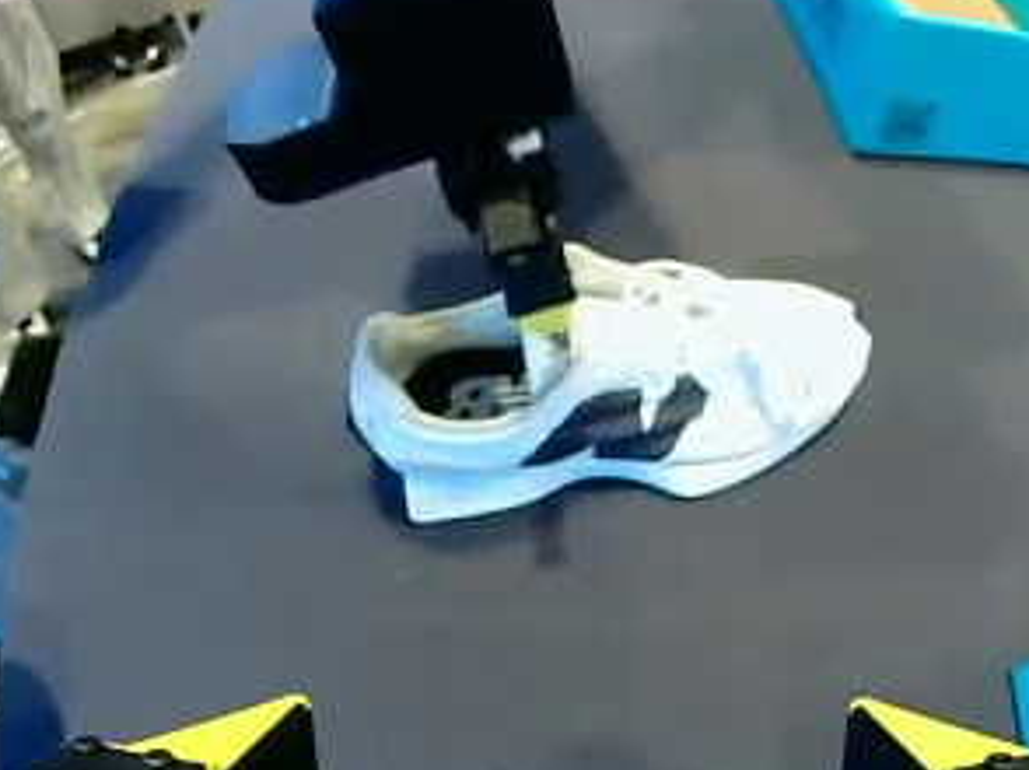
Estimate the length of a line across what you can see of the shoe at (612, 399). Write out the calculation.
Real size ~ 11.7 cm
Edges: (598, 257), (620, 477)
Size in the image = sqrt((620 - 598)**2 + (477 - 257)**2) = 221 px
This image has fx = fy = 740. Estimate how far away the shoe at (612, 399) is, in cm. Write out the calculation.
Depth = focal length * real size / size in the image = 740 * 11.7 / 221 = 39.2 cm
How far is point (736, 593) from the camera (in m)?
0.392
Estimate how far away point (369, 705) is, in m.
0.369
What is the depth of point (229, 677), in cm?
37.5
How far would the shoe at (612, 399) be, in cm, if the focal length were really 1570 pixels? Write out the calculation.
Depth = focal length * real size / size in the image = 1570 * 11.7 / 221 = 83.1 cm
